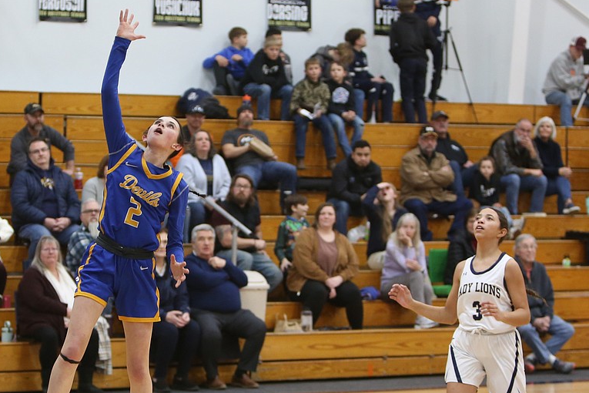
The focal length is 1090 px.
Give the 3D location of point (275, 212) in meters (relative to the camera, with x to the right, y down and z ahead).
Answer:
(-0.24, 0.20, 13.67)

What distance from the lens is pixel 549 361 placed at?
1198 cm

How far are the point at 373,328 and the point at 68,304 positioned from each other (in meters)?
3.56

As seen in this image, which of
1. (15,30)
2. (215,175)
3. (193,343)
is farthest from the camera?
(15,30)

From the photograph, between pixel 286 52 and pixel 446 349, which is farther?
pixel 286 52

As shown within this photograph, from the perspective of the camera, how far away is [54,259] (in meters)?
10.1

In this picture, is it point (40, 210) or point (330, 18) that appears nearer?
point (40, 210)

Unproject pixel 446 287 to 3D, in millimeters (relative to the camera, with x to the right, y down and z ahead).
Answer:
(1752, 1041, 12546)

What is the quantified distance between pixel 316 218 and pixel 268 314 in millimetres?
1167

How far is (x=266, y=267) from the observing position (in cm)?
1171

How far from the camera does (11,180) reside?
12121mm

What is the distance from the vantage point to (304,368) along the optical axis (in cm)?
1127

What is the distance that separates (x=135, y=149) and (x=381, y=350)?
638 centimetres

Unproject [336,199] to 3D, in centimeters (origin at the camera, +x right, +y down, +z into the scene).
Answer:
(50, 4, 1309)

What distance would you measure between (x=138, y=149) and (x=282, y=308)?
605cm

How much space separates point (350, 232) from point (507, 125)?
417cm

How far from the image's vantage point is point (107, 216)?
5.79 meters

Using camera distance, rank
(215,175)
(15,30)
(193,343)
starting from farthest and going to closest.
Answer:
(15,30)
(215,175)
(193,343)

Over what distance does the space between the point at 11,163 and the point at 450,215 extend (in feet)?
17.9

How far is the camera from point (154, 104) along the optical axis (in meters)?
14.4

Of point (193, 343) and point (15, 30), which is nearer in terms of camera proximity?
point (193, 343)

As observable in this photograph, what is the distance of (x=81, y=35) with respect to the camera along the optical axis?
1499cm

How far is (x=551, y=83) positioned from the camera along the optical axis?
17.0 metres
